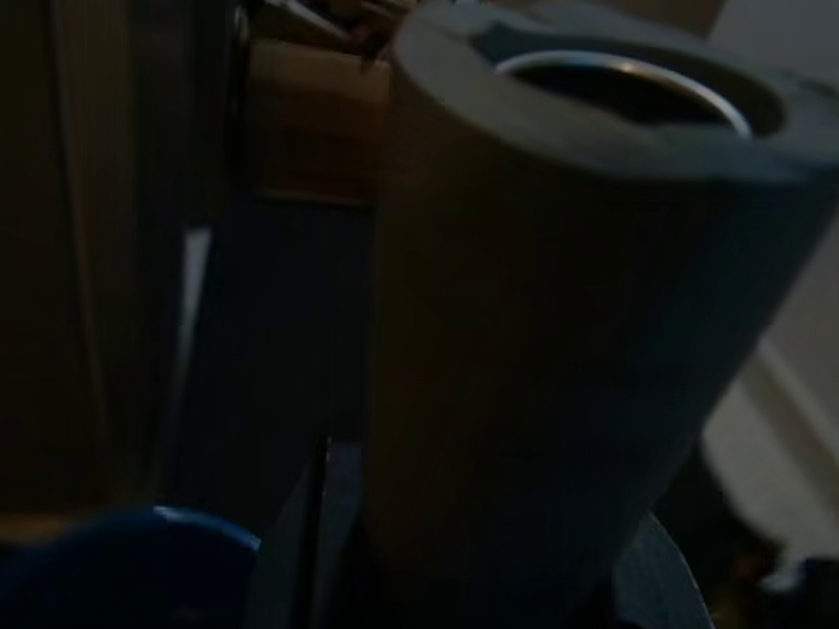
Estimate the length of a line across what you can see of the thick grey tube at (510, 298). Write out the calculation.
True size ~ 5.6 cm
Endpoints: (368, 532), (673, 32)
Apparent size = sqrt((673 - 368)**2 + (532 - 32)**2) = 586 px
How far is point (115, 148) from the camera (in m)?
0.587
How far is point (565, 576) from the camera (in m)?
0.064
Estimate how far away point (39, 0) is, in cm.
50.7
